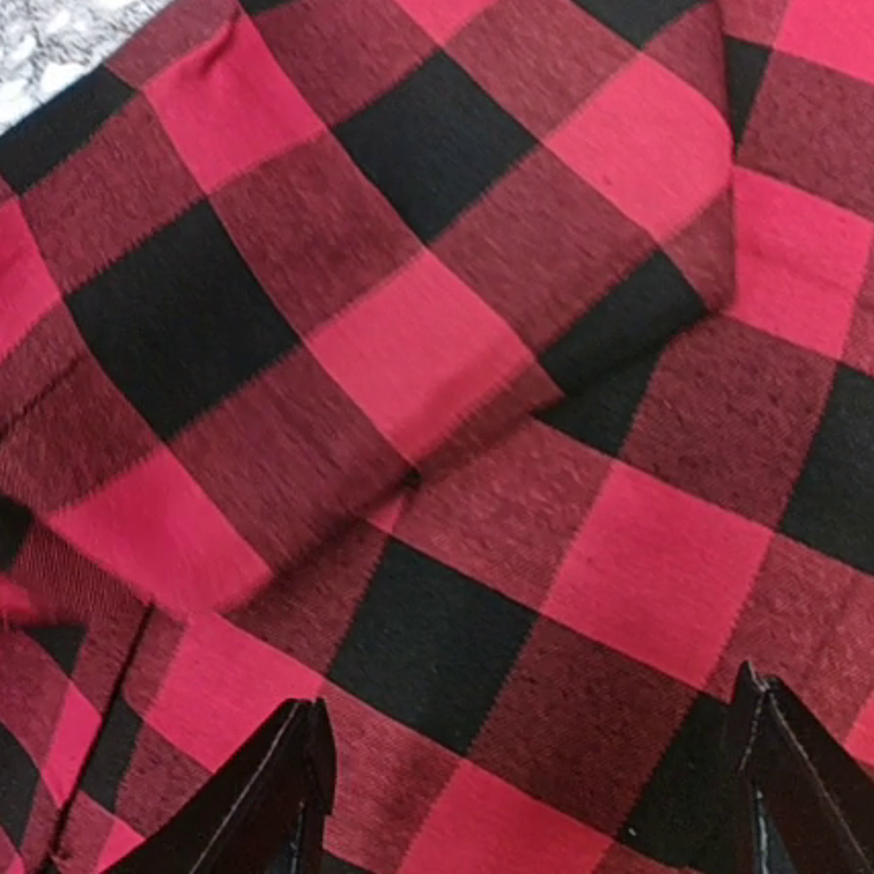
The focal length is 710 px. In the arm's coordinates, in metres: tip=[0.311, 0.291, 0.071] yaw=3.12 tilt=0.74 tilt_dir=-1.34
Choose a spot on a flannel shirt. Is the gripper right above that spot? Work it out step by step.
Flannel shirt: pixel (329, 362)
Where the gripper would land: (567, 674)
Error right in the image: about -0.052 m
Error up in the image: about 0.071 m
Image right, in the arm's axes = (cos(yaw), sin(yaw)) = (cos(3.12), sin(3.12)) = (-1.000, 0.022)
Image up, in the arm's axes = (-sin(yaw), cos(yaw)) = (-0.022, -1.000)
Move = error right * image right + error up * image up = -0.052 * (-1.000, 0.022) + 0.071 * (-0.022, -1.000) = (0.050, -0.072) m
New position = tip + move = (0.311, 0.291) + (0.050, -0.072) = (0.361, 0.219) m
Length of the move = sqrt(0.050^2 + (-0.072)^2) = 0.088 m
Lined up (within 0.02 m)? 0.088 >= 0.02, so no
